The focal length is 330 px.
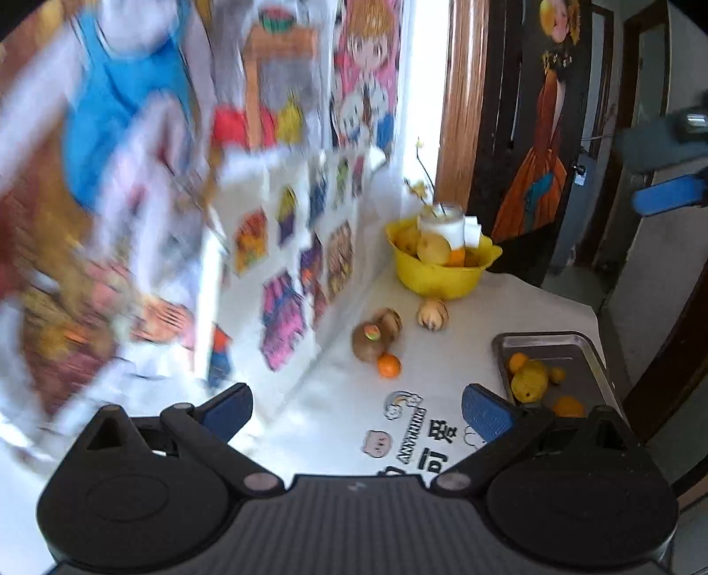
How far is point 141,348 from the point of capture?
7.41 inches

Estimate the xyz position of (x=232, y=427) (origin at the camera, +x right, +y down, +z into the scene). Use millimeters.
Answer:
(-47, 46, 112)

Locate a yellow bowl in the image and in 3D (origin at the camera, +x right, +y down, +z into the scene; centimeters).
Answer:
(436, 276), at (13.5, -4.9, 54.6)

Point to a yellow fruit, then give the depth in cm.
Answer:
(529,381), 40.0 cm

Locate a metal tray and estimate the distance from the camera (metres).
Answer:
[571, 349], 0.494 metres

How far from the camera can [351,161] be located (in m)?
0.40

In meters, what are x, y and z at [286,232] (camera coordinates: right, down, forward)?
(-0.068, -0.070, 0.307)

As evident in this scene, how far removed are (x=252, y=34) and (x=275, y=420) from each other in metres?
0.41

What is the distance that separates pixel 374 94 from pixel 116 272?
0.42 m

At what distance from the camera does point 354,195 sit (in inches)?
17.47

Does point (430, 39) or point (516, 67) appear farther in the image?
point (516, 67)

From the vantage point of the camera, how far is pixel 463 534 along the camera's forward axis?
4.4 centimetres

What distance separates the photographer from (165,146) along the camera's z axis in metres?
0.16

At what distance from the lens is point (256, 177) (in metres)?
0.23

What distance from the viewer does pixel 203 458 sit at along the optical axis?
64 mm

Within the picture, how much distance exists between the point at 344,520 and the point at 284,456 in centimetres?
34.7

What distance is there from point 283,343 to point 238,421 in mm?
254

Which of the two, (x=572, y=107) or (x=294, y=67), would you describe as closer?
(x=294, y=67)

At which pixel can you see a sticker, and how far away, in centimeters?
[371,331], 46.9 centimeters

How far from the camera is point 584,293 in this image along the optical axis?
180.8 centimetres
